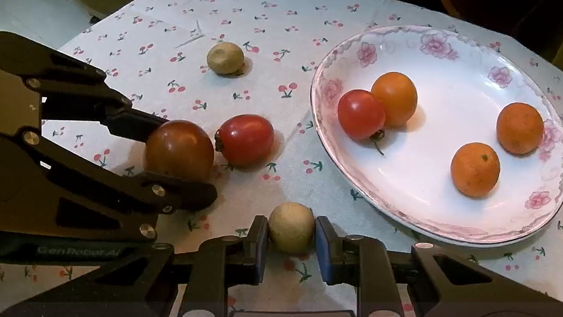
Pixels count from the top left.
**Question:** Vertically in the frame, which direction is the red tomato at [361, 114] from the small beige round fruit at [291, 227]: down or up?
**Answer:** up

**Question:** Is the red tomato at [361, 114] narrow enough to fit between gripper fingers opened all the way to 5.3 centimetres?
**Answer:** yes

